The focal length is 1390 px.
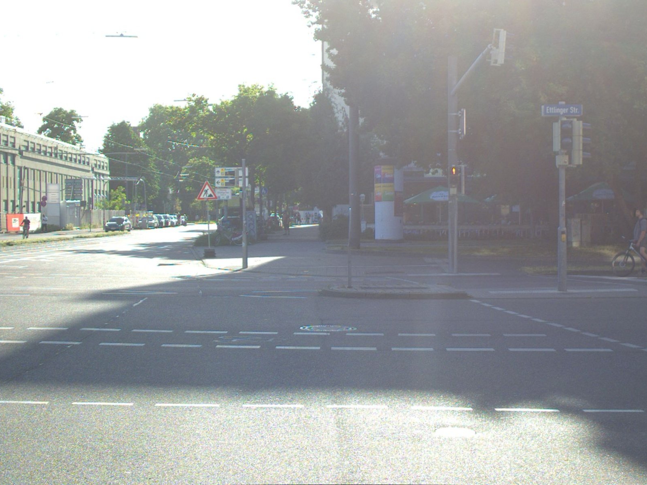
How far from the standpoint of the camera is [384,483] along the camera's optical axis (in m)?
8.27

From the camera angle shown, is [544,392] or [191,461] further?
[544,392]

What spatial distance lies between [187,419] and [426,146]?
1389 inches

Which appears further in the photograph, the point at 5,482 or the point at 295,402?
the point at 295,402

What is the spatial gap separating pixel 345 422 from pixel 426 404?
4.40 feet

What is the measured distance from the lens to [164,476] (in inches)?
331

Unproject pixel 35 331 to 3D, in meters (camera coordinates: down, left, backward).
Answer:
(1.15, 3.74, -18.06)

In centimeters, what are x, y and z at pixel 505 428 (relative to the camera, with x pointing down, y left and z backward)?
(142, -140, -1063)

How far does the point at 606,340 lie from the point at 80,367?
7019 millimetres

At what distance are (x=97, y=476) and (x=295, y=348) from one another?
8085 millimetres

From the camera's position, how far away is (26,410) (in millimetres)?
11034

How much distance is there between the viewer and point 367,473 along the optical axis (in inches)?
339

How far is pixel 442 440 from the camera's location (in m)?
9.89

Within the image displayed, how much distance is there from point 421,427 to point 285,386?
258 cm

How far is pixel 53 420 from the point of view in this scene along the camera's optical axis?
34.9 feet

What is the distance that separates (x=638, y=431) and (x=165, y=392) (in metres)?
4.20

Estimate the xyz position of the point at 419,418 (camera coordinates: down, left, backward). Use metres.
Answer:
(1.38, -0.77, -10.97)

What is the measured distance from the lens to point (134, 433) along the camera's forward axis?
10.1 metres

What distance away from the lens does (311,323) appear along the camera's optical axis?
19894 mm

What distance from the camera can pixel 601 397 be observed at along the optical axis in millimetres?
12399

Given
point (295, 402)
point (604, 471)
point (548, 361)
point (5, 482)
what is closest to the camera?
point (5, 482)

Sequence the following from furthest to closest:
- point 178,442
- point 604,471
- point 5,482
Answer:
point 178,442, point 604,471, point 5,482

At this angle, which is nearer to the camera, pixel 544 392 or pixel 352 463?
pixel 352 463
